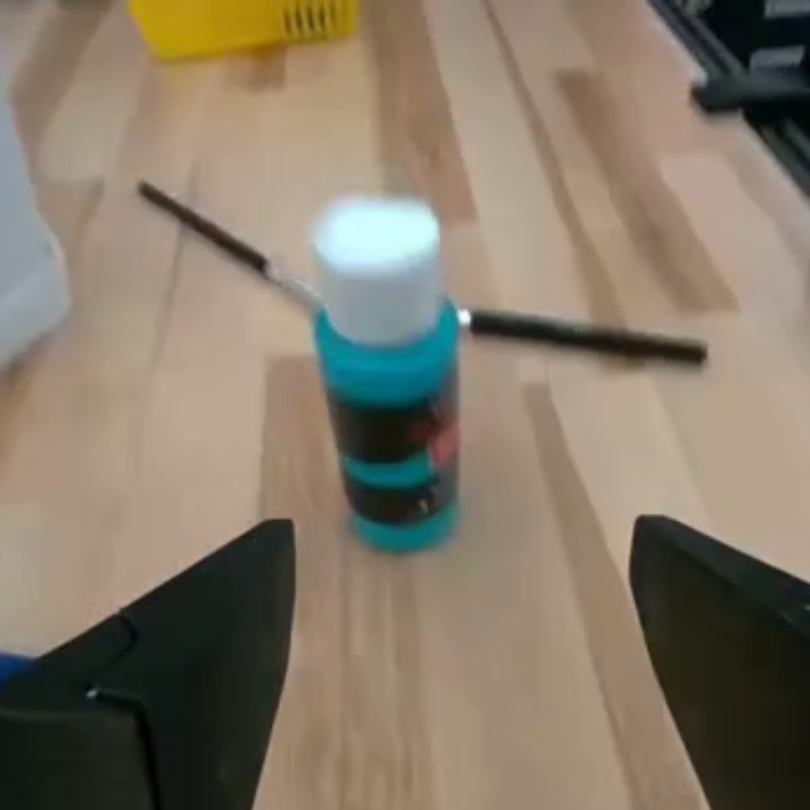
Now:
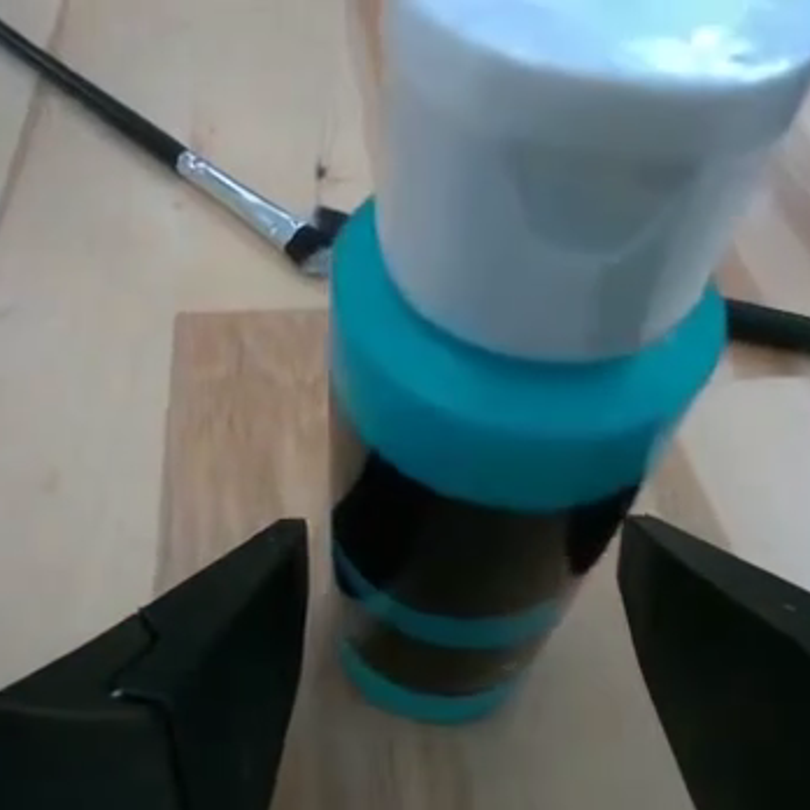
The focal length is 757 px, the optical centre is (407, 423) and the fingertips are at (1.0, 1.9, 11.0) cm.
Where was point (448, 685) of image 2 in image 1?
[403, 516]
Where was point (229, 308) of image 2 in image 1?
[296, 351]
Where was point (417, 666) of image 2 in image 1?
[380, 504]
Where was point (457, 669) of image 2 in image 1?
[402, 502]
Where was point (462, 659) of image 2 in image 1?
[401, 495]
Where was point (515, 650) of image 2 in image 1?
[430, 486]
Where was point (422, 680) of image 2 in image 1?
[387, 515]
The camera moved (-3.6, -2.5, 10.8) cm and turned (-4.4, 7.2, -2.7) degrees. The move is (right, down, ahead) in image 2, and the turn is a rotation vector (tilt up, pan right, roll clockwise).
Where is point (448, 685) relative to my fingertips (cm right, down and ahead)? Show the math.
Match in image 1: (403, 516)
Lens distortion: small
Without the rotation = (403, 516) rotated by (4.4, -7.2, 2.7) degrees = (305, 455)
Shift in y = 455 - 685 = -230 px
Pixels from centre = 455 - 423 = 32 px
Depth = (focal length * move down - pixels from centre * move ahead) / shift = (757 * (-2.5) - 32 * 10.8) / (-230) = (-1892.5 - 345.6) / (-230) = -2238.1 / (-230) = 9.7 cm
Right of the camera = (x - centre x) * depth / focal length = (448 - 407) * 9.7 / 757 = 0.5 cm
Down from the camera = (y - centre y) * depth / focal length = (685 - 423) * 9.7 / 757 = 3.4 cm
Offset = (right, down, depth) - fingertips = (0.5, 3.4, 9.7) - (1.0, 1.9, 11.0) = (-0.5, 1.5, -1.3) cm
Between the fingers? yes
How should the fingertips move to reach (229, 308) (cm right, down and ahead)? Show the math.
Match in image 1: (296, 351)
Lens distortion: small, but there's too little parallax to triangulate reliably
Estimated depth: about 16.4 cm
Right of the camera = (x - centre x) * depth / focal length = (229 - 407) * 16.4 / 757 = -3.9 cm
Down from the camera = (y - centre y) * depth / focal length = (308 - 423) * 16.4 / 757 = -2.5 cm
Offset = (right, down, depth) - fingertips = (-3.9, -2.5, 16.4) - (1.0, 1.9, 11.0) = (-4.9, -4.4, 5.4) cm
Between the fingers? no
